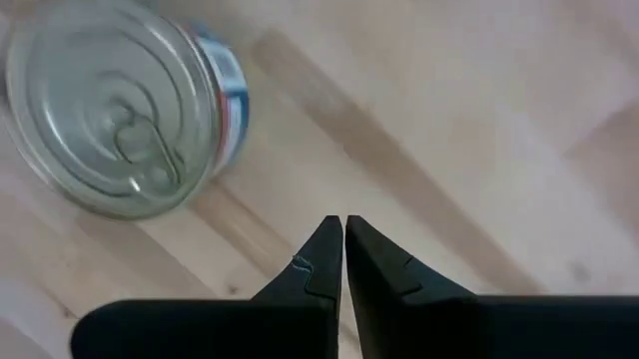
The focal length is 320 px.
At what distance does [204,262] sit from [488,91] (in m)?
0.167

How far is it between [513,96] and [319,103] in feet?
0.270

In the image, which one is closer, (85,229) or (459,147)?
(459,147)

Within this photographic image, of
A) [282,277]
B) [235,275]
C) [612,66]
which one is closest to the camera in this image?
[282,277]

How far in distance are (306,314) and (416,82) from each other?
4.97 inches

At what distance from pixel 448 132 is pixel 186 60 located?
114 mm

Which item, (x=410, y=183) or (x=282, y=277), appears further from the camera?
(x=410, y=183)

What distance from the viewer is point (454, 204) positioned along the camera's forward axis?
15.1 centimetres

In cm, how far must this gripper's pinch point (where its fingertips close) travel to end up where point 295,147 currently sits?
6.1

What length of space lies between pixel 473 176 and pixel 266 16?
0.382ft

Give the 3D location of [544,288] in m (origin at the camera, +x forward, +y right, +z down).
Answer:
(0.155, 0.110, 0.054)

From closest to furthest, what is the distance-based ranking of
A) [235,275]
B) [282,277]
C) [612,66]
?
[282,277] < [612,66] < [235,275]

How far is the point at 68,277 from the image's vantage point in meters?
0.202

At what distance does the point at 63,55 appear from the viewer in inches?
5.23

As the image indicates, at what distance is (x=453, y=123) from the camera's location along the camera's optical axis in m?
0.141

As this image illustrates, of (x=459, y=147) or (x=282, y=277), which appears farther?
(x=459, y=147)

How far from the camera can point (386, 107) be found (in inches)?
5.66

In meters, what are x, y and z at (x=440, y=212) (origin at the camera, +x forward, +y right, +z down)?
(0.153, 0.058, 0.017)

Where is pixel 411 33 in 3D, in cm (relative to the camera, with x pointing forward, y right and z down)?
(13.4, 3.9, -6.0)

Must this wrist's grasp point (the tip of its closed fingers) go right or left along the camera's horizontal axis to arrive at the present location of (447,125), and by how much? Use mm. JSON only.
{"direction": "right", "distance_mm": 46}

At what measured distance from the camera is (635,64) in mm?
124

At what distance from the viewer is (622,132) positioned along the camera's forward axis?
13.1 centimetres

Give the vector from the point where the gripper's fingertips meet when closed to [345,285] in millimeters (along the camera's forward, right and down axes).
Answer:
(63, 4, 39)

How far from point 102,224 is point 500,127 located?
0.706 feet

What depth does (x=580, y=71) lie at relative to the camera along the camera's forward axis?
128mm

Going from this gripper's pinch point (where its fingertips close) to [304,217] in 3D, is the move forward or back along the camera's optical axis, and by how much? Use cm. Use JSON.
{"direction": "forward", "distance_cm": 5.6}

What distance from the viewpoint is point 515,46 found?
12.9 centimetres
